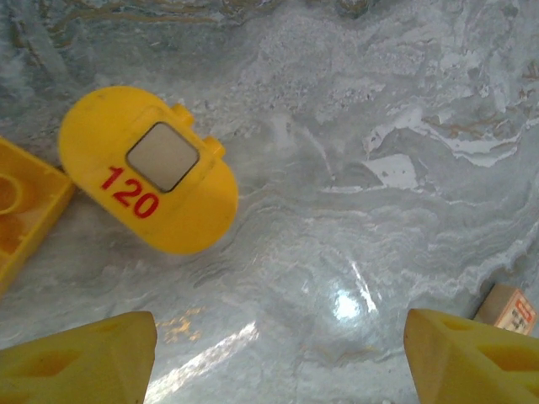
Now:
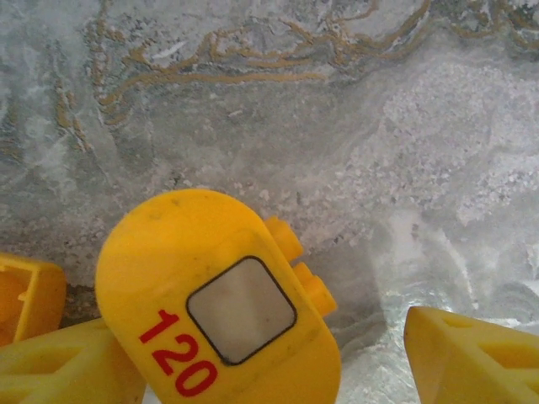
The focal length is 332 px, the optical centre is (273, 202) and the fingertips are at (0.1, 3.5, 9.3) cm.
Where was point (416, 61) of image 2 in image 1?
[279, 13]
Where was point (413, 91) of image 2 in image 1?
[279, 33]
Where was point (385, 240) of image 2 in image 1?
[269, 133]
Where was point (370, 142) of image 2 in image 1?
[252, 67]
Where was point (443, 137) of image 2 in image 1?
[301, 65]
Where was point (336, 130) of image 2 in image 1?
[228, 58]
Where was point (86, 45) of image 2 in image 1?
out of view
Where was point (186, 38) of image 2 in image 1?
out of view
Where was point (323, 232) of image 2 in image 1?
[226, 128]
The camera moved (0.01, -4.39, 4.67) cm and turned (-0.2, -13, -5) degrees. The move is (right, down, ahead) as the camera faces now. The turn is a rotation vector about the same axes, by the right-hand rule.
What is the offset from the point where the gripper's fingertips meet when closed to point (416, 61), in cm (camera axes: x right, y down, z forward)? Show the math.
In image 1: (279, 13)
Lens distortion: small
Without the rotation = (279, 13) rotated by (0.2, 13, 5) degrees = (373, 9)
Parallax in y = 9 - 61 = -52 px
Pixels from centre = 9 - 202 = -193 px
Depth = (focal length × move down - pixels from centre × move ahead) / parallax = (332 × (-4.39) - (-193) × 4.67) / (-52) = (-1457.48 - (-901.31)) / (-52) = -556.17 / (-52) = 10.7 cm
Right of the camera = (x - centre x) × depth / focal length = (416 - 273) × 10.7 / 332 = 4.6 cm
Down from the camera = (y - centre y) × depth / focal length = (61 - 202) × 10.7 / 332 = -4.5 cm
From the fingertips = (right, down, depth) - fingertips = (4.6, -4.5, 10.7) - (0.1, 3.5, 9.3) = (4.5, -8.0, 1.4) cm
Would closing now pinch that exact spot? no
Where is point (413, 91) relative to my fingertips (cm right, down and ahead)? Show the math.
In image 1: (279, 33)
Lens distortion: small
Without the rotation = (279, 33) rotated by (0.2, 13, 5) degrees = (372, 30)
Parallax in y = 30 - 91 = -61 px
Pixels from centre = 30 - 202 = -172 px
Depth = (focal length × move down - pixels from centre × move ahead) / parallax = (332 × (-4.39) - (-172) × 4.67) / (-61) = (-1457.48 - (-803.24)) / (-61) = -654.24 / (-61) = 10.7 cm
Right of the camera = (x - centre x) × depth / focal length = (413 - 273) × 10.7 / 332 = 4.5 cm
Down from the camera = (y - centre y) × depth / focal length = (91 - 202) × 10.7 / 332 = -3.6 cm
From the fingertips = (right, down, depth) - fingertips = (4.5, -3.6, 10.7) - (0.1, 3.5, 9.3) = (4.4, -7.1, 1.4) cm
Would closing now pinch that exact spot? no
